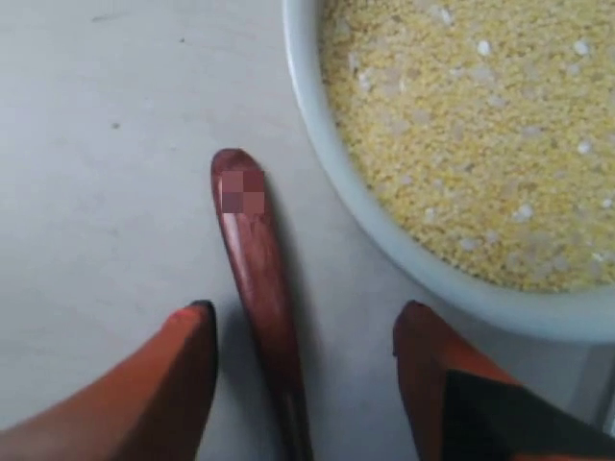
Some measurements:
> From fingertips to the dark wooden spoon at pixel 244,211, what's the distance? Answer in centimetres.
3.6 centimeters, roughly.
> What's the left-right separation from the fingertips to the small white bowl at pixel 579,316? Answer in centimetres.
5.1 centimeters to the right to line up with the small white bowl at pixel 579,316.
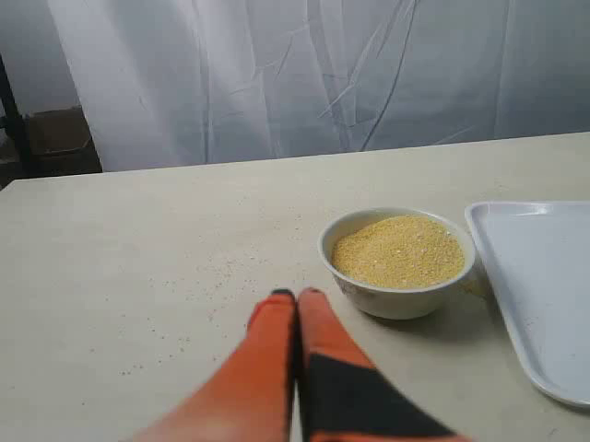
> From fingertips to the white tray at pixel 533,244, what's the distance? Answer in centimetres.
40.7 centimeters, roughly.
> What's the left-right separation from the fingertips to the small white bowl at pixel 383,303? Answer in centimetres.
6.7 centimeters to the right to line up with the small white bowl at pixel 383,303.
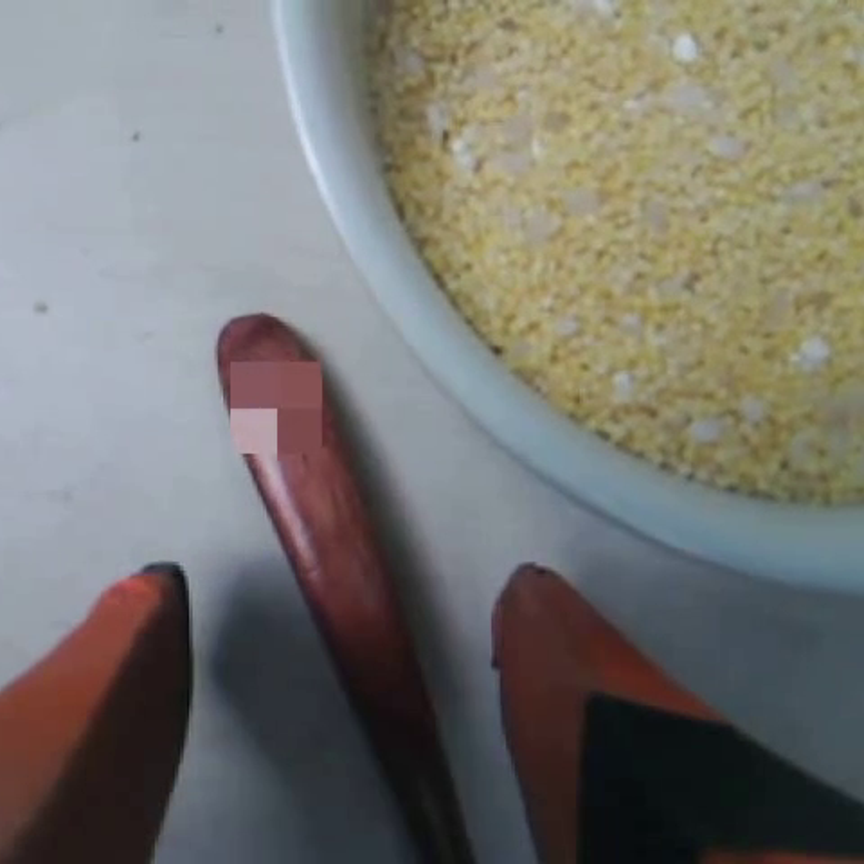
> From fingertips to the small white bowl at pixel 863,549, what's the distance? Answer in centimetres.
6.1 centimeters, roughly.
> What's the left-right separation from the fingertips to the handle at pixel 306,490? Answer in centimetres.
0.7 centimeters to the left to line up with the handle at pixel 306,490.
